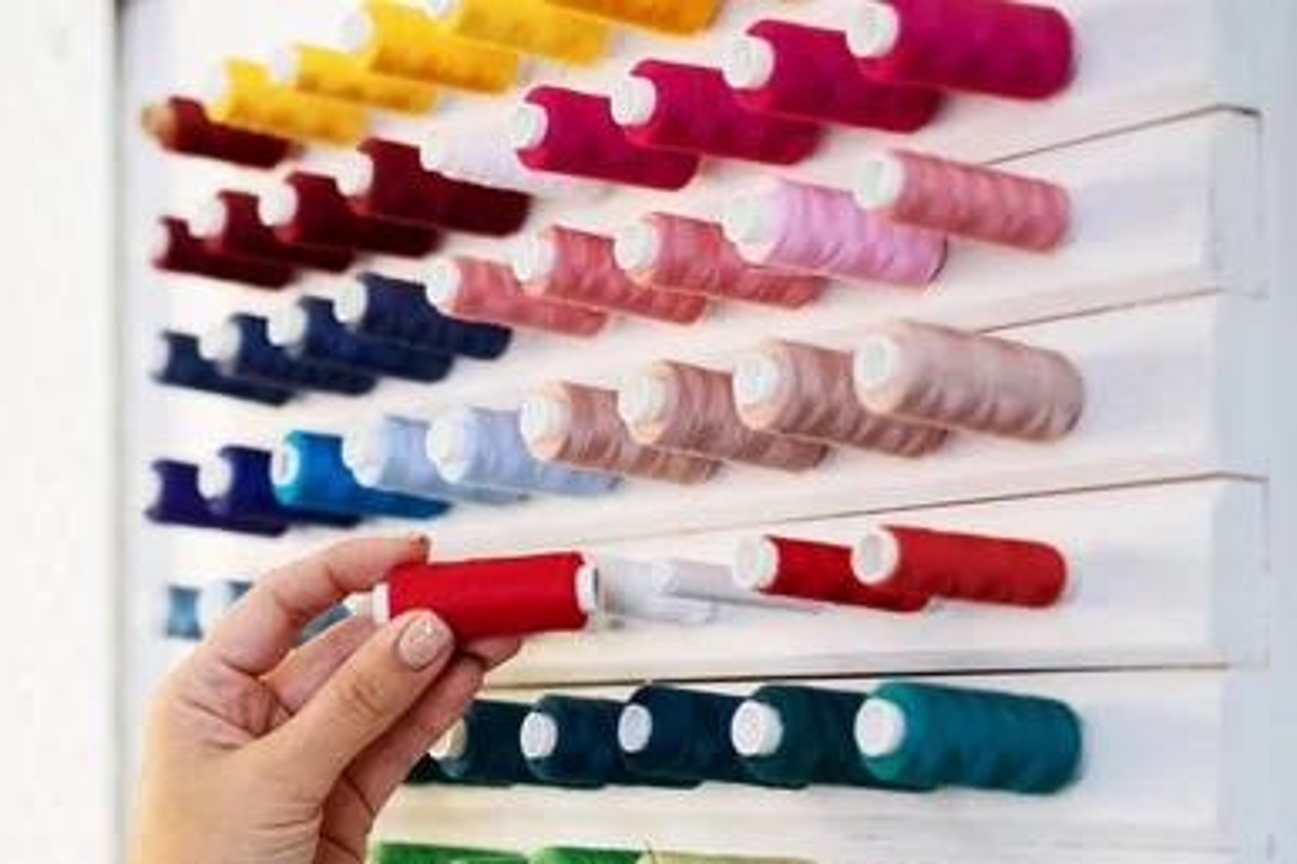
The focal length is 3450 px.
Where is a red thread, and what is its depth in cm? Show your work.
Location: (492, 596)
Edge pixels: (388, 593), (579, 600)
Apparent span = √((579 - 388)² + (600 - 593)²) = 191 px
Real span ≈ 5.4 cm
Distance from the camera = focal length × real span / apparent span = 3450 × 5.4 / 191 = 97.5 cm
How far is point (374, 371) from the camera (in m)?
1.128
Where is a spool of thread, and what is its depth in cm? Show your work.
Location: (969, 381)
Edge pixels: (855, 364), (1083, 405)
Apparent span = √((1083 - 855)² + (405 - 364)²) = 232 px
Real span ≈ 6.0 cm
Distance from the camera = focal length × real span / apparent span = 3450 × 6.0 / 232 = 89.2 cm
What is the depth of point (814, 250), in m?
0.925
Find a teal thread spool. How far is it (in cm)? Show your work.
Location: (969, 737)
Edge pixels: (858, 727), (1080, 751)
Apparent span = √((1080 - 858)² + (751 - 727)²) = 223 px
Real span ≈ 5.8 cm
Distance from the camera = focal length × real span / apparent span = 3450 × 5.8 / 223 = 89.7 cm
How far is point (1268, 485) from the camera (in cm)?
89.2
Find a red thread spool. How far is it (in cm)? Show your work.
Location: (962, 566)
Edge pixels: (855, 556), (1070, 579)
Apparent span = √((1070 - 855)² + (579 - 556)²) = 216 px
Real span ≈ 5.6 cm
Distance from the camera = focal length × real span / apparent span = 3450 × 5.6 / 216 = 89.4 cm
